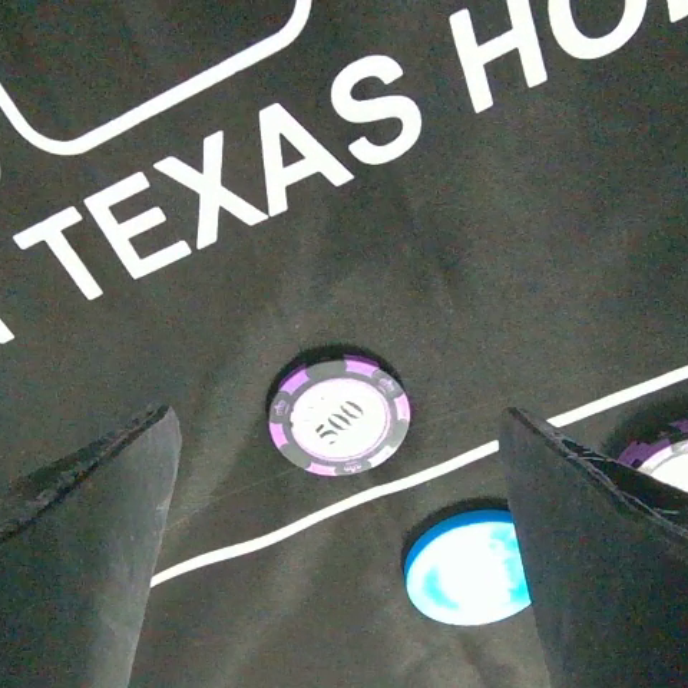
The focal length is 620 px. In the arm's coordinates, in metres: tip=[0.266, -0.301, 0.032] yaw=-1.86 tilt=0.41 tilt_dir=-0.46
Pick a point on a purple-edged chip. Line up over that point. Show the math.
Purple-edged chip: pixel (340, 404)
Where the gripper would land: (328, 378)
Offset right in the picture ≈ 0.003 m
Offset up in the picture ≈ -0.009 m
Picture right, in the arm's axes = (cos(yaw), sin(yaw)) = (cos(-1.86), sin(-1.86)) = (-0.285, -0.958)
Picture up, in the arm's axes = (-sin(yaw), cos(yaw)) = (0.958, -0.285)
Move = offset right × picture right + offset up × picture up = 0.003 × (-0.285, -0.958) + (-0.009) × (0.958, -0.285) = (-0.009, 0.000) m
Target = tip + move = (0.266, -0.301) + (-0.009, 0.000) = (0.257, -0.301) m
Distance to move = √((-0.009)² + 0.000²) = 0.009 m
Lined up before moving (within 0.02 m)? 0.009 < 0.02, so yes
